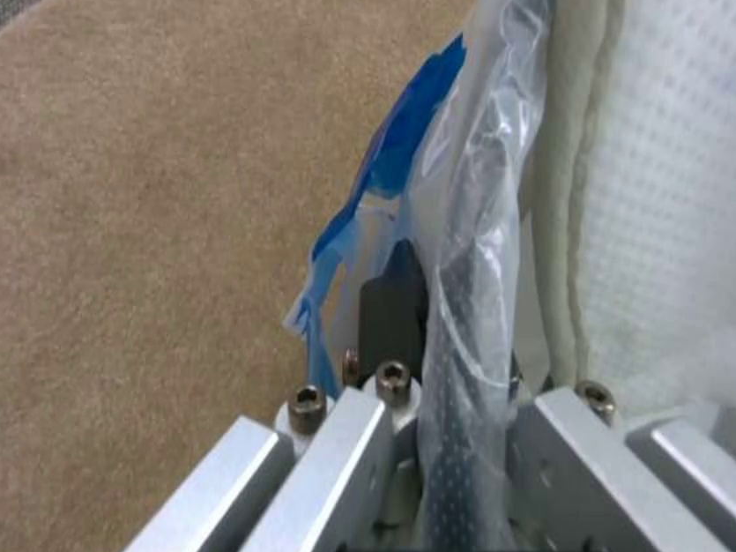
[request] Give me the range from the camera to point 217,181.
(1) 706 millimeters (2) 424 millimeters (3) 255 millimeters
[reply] (2)
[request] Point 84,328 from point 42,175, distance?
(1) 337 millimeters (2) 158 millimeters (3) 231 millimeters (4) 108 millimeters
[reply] (4)
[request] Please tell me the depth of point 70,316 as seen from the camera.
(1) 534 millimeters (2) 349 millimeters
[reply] (2)
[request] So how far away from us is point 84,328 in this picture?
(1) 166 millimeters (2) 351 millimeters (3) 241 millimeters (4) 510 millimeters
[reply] (2)
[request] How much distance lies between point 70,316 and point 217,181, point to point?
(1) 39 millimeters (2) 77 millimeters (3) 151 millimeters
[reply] (3)
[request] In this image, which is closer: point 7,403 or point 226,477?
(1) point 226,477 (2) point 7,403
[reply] (1)
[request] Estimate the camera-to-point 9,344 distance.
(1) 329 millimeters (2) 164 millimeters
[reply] (1)
